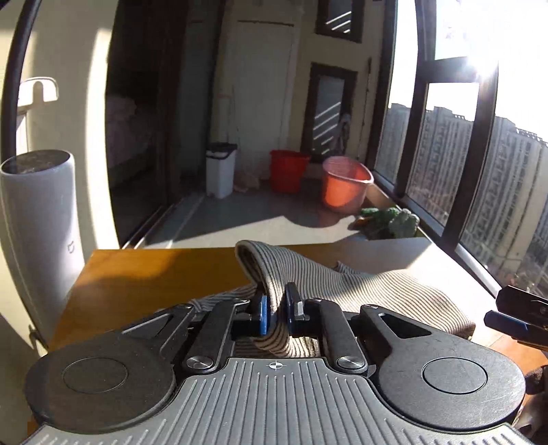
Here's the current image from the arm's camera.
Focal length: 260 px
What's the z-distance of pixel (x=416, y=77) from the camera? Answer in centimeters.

134 cm.

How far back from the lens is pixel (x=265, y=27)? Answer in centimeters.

I'd estimate 168 cm.

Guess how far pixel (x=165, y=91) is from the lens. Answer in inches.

46 in.

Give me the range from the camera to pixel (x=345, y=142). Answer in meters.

Maybe 2.17 m.

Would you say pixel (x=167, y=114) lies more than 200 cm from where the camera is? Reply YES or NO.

NO.

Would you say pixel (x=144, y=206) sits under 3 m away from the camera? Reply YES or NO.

YES.

